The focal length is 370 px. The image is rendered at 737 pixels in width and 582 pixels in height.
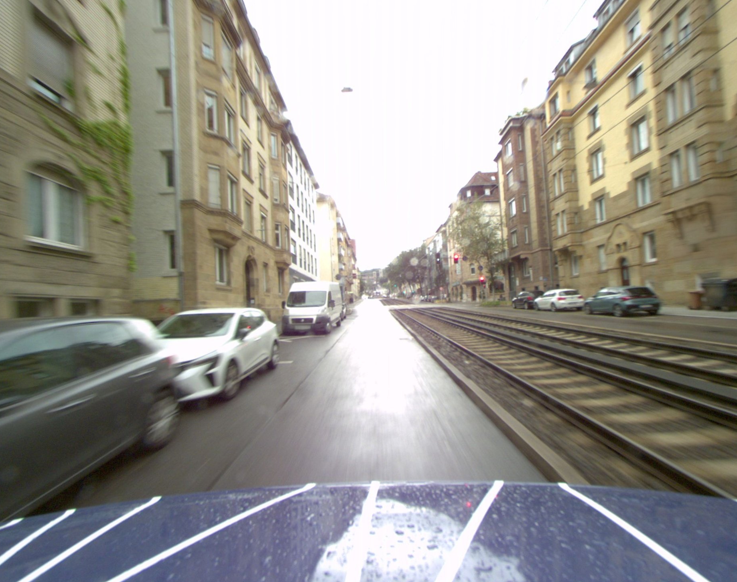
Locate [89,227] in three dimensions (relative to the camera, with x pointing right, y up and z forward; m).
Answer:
(-6.83, 1.54, 9.14)

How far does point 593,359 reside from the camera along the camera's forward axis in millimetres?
7688

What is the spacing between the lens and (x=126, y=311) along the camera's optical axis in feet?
33.7

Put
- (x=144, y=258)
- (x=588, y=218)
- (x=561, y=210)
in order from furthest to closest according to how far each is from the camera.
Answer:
1. (x=561, y=210)
2. (x=588, y=218)
3. (x=144, y=258)

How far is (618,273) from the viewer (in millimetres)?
23654

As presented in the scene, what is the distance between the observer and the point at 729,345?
8760 mm

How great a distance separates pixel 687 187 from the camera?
56.8 ft

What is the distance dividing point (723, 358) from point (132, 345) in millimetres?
10202

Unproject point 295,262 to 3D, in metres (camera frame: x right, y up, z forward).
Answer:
(-6.37, 2.48, 32.21)

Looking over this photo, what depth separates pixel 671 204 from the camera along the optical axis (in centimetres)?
1826

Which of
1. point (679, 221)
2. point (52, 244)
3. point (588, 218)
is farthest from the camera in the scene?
point (588, 218)

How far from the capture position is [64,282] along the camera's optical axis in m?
8.35

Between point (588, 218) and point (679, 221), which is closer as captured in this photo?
point (679, 221)

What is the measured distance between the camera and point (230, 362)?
581 centimetres

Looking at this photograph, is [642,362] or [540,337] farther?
[540,337]

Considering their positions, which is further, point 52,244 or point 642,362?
point 52,244

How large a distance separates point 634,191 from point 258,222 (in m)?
23.1

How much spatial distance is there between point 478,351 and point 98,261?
34.2 ft

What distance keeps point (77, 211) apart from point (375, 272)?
53.5 metres

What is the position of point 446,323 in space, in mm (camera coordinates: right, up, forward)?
(4181, -1771, 19276)

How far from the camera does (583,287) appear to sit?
27901mm

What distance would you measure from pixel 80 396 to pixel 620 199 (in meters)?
28.4

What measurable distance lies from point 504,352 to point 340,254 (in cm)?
5985
